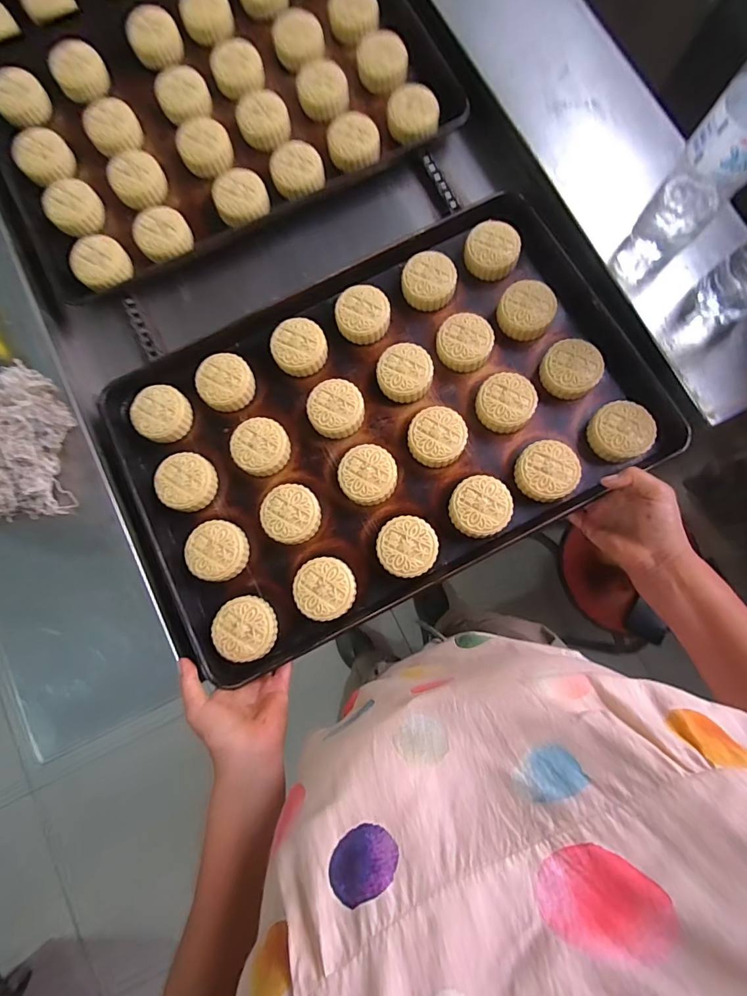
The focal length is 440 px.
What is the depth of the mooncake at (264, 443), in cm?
52.2
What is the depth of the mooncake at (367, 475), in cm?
50.7
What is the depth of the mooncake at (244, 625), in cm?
47.4
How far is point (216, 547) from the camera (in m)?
0.485
